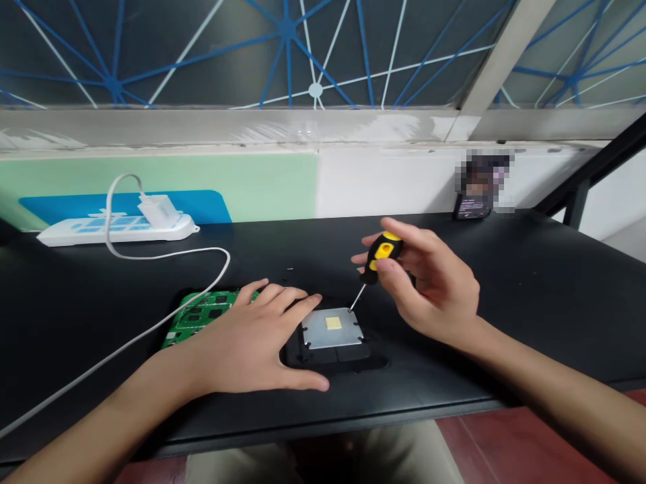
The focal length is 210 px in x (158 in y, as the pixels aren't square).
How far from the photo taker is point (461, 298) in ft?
0.520

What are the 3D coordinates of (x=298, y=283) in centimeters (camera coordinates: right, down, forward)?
(-3.7, 7.9, 30.8)

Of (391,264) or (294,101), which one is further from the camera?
(294,101)

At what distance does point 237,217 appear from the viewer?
0.439m

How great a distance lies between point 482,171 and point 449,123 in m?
0.136

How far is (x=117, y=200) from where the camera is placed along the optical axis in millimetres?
381

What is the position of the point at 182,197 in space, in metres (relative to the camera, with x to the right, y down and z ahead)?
(-0.269, -0.114, 0.384)

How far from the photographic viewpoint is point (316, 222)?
1.519 ft

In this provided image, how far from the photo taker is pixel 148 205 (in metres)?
0.315

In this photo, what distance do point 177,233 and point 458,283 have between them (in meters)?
0.415

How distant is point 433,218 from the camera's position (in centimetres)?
50.7

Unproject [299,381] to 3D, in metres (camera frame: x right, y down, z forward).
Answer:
(-0.021, 0.163, 0.188)

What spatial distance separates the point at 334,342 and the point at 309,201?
32.6 cm

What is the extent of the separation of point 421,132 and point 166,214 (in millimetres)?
508

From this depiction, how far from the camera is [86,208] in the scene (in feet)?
1.201

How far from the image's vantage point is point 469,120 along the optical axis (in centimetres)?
42.3

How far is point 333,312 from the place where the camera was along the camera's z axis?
0.859 ft

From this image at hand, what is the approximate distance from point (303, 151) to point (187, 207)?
10.49 inches

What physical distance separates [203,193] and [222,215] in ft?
0.220
